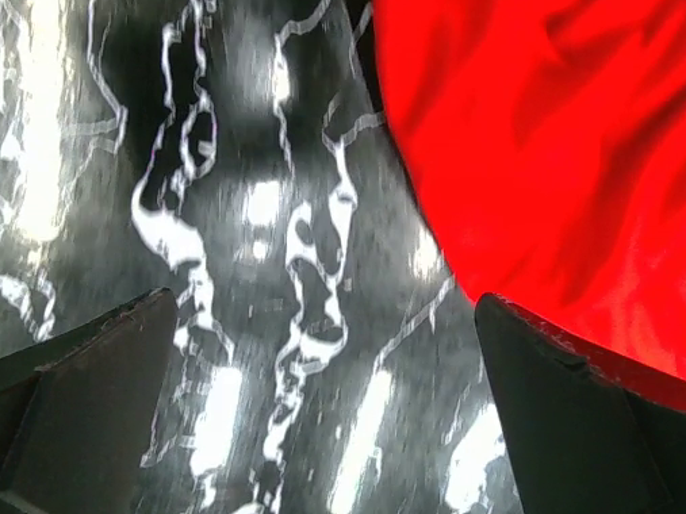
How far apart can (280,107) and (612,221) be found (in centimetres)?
12.7

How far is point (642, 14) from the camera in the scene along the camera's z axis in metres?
0.167

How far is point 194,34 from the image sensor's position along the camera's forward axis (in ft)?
0.507

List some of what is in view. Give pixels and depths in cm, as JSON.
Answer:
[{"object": "red cloth", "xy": [574, 115], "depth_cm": 17.9}]

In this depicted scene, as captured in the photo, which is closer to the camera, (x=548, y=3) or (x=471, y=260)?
(x=548, y=3)

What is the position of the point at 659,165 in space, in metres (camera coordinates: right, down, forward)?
(0.112, -0.032, 0.186)

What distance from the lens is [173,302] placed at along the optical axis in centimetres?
15.0

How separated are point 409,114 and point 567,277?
0.306ft

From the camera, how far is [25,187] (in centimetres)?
16.3

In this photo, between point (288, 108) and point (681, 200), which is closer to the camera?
point (288, 108)

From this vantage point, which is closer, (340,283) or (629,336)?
(340,283)

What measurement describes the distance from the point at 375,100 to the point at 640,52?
8.8cm

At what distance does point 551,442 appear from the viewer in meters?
0.104

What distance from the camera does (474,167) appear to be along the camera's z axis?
0.607 ft

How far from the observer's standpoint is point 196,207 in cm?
18.1

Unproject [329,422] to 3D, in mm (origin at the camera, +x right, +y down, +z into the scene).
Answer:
(-6, 78, 249)

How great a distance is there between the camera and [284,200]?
18.8cm

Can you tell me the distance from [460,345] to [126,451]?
16.6 centimetres
